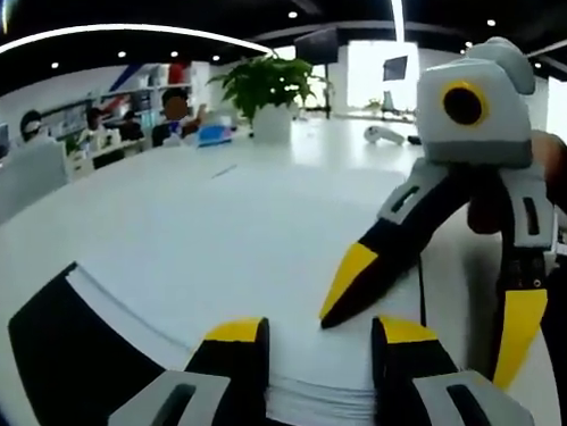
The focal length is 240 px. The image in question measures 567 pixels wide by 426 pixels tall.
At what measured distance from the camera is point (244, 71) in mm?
656

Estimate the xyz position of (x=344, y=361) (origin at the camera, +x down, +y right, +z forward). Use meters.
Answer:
(0.072, 0.028, 0.098)

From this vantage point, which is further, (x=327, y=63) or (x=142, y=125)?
(x=142, y=125)

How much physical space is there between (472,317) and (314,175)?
0.312m

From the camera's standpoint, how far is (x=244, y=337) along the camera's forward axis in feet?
0.283

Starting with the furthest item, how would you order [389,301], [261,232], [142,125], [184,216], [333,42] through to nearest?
[142,125] > [333,42] > [184,216] > [261,232] > [389,301]

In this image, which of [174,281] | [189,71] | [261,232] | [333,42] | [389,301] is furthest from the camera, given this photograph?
[189,71]

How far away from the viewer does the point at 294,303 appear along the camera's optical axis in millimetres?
139

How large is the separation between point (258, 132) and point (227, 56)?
6304 mm

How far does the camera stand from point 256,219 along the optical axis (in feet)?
0.812

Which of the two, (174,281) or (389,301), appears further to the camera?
(174,281)

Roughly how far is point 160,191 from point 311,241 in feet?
0.978

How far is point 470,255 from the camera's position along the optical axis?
0.518 ft

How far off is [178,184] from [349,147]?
448mm

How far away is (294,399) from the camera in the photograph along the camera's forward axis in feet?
0.271

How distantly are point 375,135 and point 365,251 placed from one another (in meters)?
0.643

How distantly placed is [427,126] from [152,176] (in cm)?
53.1

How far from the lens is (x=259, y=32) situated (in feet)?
14.714

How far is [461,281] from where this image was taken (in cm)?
13.4

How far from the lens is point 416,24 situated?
3003 millimetres

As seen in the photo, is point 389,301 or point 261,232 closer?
point 389,301

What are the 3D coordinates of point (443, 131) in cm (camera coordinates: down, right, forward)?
(-4.8, 9.0, 11.0)

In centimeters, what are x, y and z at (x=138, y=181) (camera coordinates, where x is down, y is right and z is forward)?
(-7.2, -33.2, 47.1)
